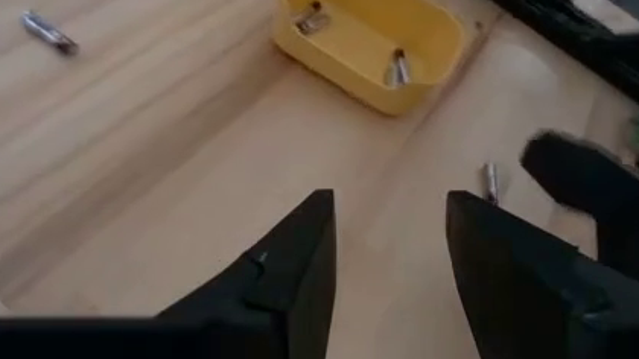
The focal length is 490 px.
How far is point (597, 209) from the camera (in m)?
0.24
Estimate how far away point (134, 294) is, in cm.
27.7
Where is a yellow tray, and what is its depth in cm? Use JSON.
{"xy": [381, 20], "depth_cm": 46.5}
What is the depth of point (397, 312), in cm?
32.3
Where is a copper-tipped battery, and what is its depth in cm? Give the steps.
Position in the image: (40, 28)
Edges: (21, 14), (75, 54)
Apparent size = √((75 − 21)² + (54 − 14)²) = 67 px
Real size ≈ 4.9 cm
Distance from the camera = focal length × real size ÷ apparent size = 490 × 4.9 ÷ 67 = 35.8 cm
